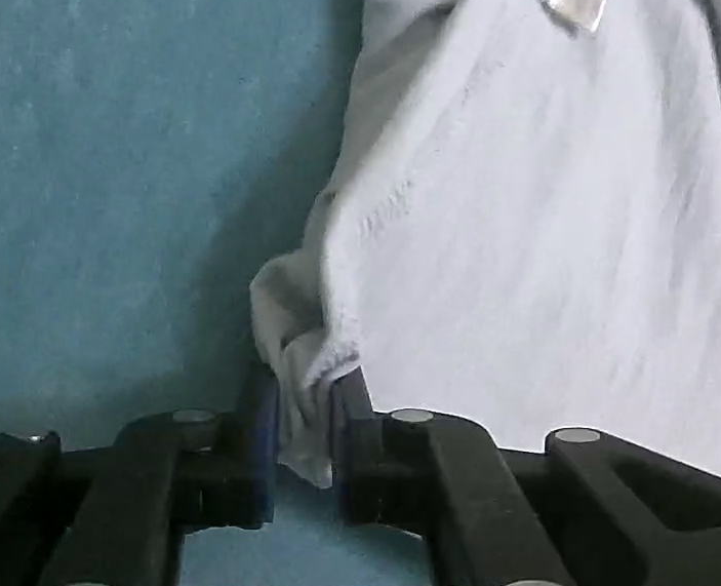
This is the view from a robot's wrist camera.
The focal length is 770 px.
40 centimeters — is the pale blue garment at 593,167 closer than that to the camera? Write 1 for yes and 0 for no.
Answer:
1
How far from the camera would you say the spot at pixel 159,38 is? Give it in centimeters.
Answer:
18.2
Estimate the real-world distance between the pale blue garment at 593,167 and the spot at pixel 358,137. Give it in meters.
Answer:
0.073
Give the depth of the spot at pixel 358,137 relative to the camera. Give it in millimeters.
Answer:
185
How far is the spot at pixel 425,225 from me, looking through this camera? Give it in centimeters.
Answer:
18.5
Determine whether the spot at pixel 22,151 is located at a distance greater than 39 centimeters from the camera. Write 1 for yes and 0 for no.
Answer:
0
